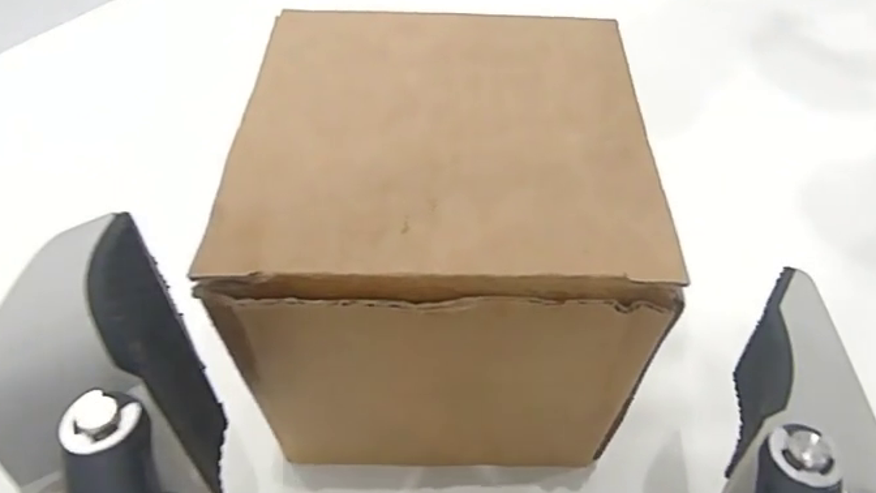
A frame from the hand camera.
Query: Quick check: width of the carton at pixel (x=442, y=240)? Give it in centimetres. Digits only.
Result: 8.1
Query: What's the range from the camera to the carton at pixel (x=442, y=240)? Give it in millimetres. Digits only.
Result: 106
